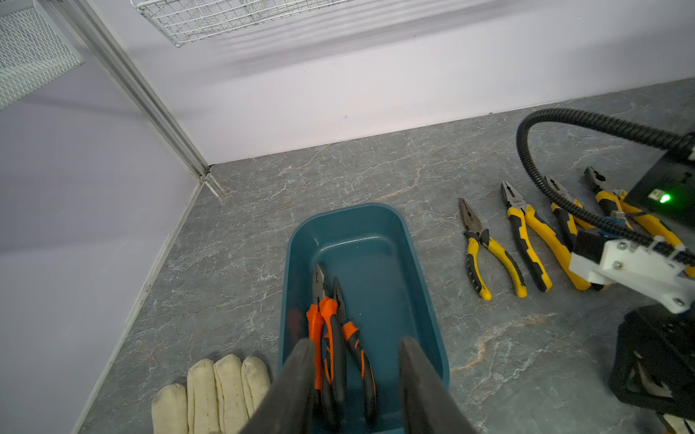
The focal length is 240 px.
how far to the glove @ (x=211, y=407) from the fingertips
A rough figure will do.
Answer: The separation between the fingertips and the glove @ (x=211, y=407) measures 29 cm.
